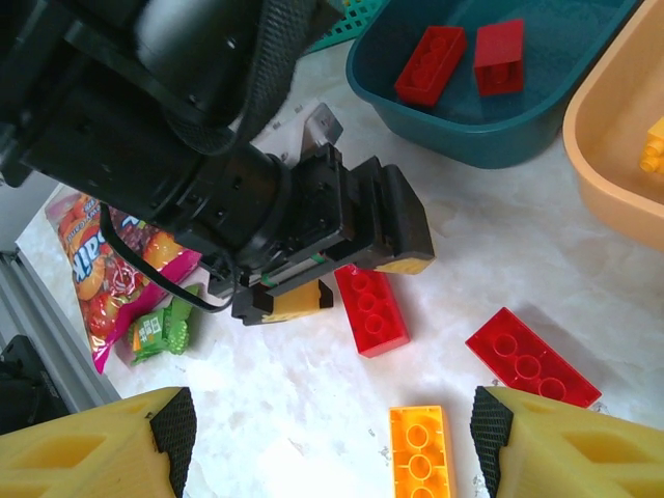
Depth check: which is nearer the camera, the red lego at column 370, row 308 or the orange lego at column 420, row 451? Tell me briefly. I'd say the orange lego.
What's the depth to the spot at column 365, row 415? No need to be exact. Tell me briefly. 11 in from the camera.
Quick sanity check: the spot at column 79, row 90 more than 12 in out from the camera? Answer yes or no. No.
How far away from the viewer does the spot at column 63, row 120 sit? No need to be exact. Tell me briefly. 5 in.
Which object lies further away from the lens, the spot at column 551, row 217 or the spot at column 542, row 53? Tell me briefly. My answer is the spot at column 542, row 53.
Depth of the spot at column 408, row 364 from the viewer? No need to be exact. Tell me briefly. The depth is 11 in.
